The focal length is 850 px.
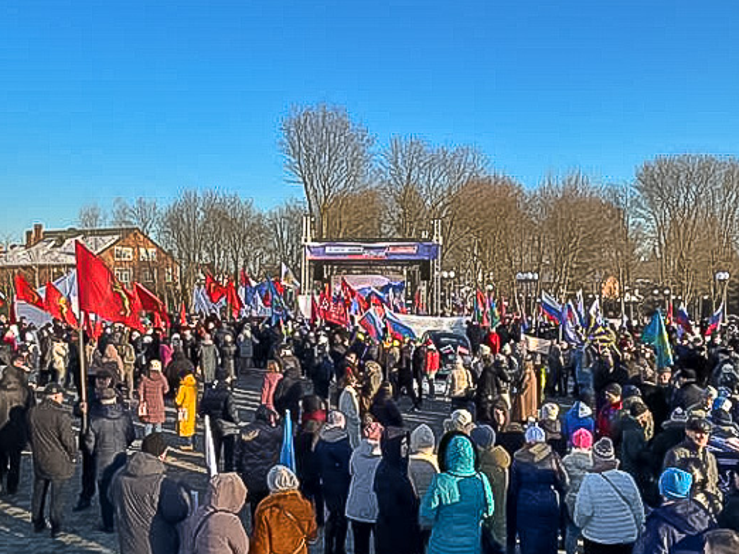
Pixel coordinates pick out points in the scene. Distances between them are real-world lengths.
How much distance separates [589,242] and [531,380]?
1774 inches

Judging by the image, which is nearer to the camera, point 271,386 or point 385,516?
point 385,516

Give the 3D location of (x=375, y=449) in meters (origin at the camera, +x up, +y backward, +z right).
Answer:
(-1.70, -8.22, 0.06)

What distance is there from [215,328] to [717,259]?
3820 cm

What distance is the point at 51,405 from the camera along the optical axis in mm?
9717

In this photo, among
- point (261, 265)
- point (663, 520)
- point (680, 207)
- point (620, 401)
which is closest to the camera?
point (663, 520)

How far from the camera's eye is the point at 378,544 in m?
7.45

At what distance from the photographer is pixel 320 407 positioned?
38.1ft

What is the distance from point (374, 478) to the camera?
26.2 feet

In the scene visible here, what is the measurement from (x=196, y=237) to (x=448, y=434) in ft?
198

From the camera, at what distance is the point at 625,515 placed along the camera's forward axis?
23.7 feet

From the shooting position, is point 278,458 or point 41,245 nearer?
point 278,458

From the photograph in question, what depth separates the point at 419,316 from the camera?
40.4 meters

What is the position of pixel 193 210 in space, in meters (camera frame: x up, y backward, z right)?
(5.20, -67.34, -14.10)

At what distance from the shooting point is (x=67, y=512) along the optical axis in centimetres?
1090

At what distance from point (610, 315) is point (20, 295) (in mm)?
31094

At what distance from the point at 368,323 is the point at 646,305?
3334cm

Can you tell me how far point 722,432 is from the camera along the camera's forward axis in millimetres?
9238

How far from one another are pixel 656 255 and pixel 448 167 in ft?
50.9

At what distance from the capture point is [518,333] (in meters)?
26.6

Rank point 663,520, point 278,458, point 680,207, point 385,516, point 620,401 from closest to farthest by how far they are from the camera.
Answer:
point 663,520, point 385,516, point 278,458, point 620,401, point 680,207

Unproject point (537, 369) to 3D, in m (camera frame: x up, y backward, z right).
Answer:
(-1.87, -16.97, 3.34)

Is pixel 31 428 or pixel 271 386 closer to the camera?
pixel 31 428
